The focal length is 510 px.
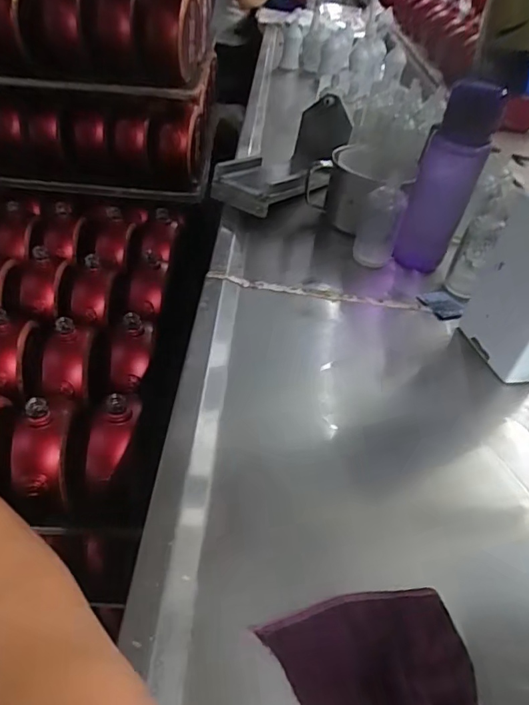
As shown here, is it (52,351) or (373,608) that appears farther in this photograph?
(52,351)

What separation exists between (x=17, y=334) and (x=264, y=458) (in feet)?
1.208

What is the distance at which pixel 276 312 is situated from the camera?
63.8 centimetres

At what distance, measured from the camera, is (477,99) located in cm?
61.8

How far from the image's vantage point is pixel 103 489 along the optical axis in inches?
23.96

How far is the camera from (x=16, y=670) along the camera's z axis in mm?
210

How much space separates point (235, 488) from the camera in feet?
2.365

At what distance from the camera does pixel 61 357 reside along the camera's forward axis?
0.679 metres

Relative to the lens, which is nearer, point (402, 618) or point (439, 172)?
point (402, 618)

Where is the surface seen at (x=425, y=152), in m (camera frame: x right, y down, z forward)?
(0.207, -0.257, 0.686)

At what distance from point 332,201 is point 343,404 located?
32.4cm

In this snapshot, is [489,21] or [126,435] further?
[126,435]

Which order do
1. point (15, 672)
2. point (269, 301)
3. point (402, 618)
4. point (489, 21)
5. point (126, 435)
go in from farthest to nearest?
point (269, 301) > point (126, 435) > point (489, 21) > point (402, 618) > point (15, 672)

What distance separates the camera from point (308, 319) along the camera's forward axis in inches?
24.95

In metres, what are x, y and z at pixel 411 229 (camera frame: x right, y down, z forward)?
(0.206, -0.172, 0.741)

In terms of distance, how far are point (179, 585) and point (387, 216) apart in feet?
1.774

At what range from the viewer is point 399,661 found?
1.019ft

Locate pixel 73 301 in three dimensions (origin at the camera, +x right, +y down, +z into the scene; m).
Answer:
(-0.309, -0.081, 0.822)

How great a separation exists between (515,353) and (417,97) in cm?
69.9

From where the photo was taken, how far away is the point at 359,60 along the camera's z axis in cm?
148.1

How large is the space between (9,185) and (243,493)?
74.2 cm

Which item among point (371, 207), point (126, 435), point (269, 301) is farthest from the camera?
point (371, 207)

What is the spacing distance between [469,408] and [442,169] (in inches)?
11.96
